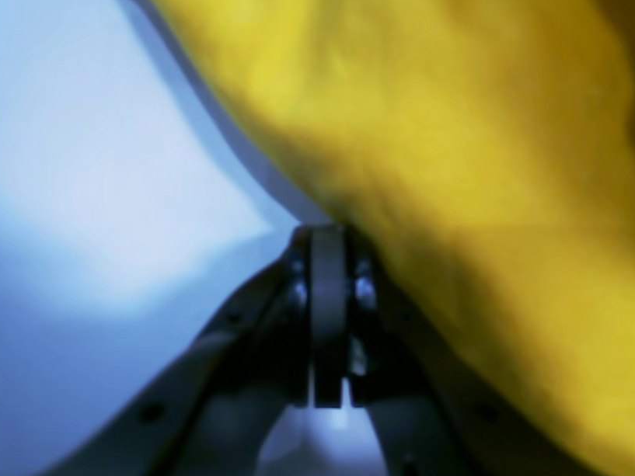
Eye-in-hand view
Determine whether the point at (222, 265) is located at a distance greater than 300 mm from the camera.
Nope.
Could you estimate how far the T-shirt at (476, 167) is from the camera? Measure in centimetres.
Estimated at 10.9 cm.
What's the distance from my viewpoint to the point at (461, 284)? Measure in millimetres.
It's roughly 105 mm from the lens.
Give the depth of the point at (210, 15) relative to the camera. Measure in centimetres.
About 11.2 cm.
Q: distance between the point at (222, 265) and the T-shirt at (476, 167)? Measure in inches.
Looks like 2.9 in.
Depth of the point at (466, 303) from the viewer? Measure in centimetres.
Roughly 10.4 cm from the viewpoint.
